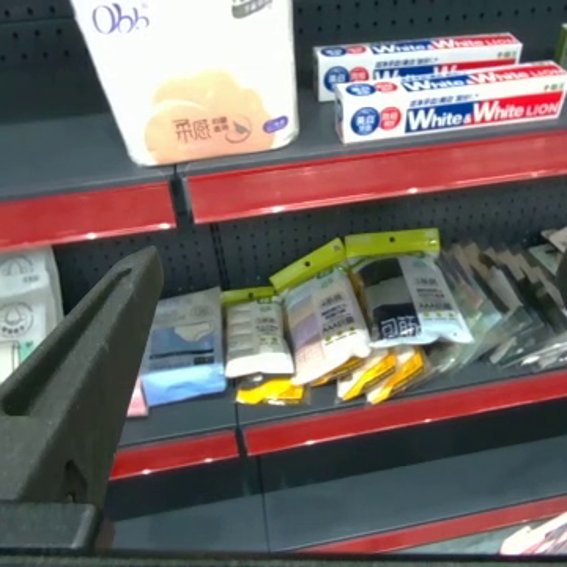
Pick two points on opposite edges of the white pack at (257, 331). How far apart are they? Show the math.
True size ≈ 9.0 cm
Endpoints: (226, 334), (284, 330)
Size in the image = √((284 - 226)² + (334 - 330)²) = 58 px
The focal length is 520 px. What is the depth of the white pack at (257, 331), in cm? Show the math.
Depth = focal length × true size / size in the image = 520 × 9.0 / 58 = 80.7 cm
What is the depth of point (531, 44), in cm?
62.9
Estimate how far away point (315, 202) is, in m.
0.459
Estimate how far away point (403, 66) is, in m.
0.519
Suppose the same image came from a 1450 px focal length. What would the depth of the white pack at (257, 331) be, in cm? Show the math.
Depth = focal length × true size / size in the image = 1450 × 9.0 / 58 = 225.0 cm
